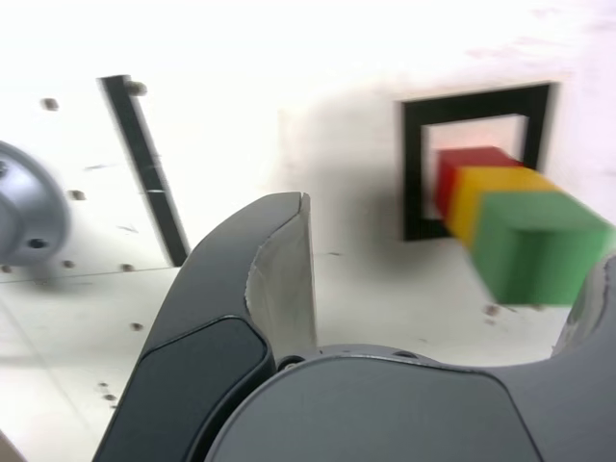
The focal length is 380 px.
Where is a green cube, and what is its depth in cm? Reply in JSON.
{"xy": [537, 244], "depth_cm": 16.0}
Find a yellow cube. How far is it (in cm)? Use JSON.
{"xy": [475, 182], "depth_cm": 20.3}
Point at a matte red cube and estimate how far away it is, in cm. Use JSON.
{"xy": [486, 156], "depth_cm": 23.8}
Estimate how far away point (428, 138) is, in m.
0.25
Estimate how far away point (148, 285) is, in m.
0.32
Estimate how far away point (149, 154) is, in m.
0.27
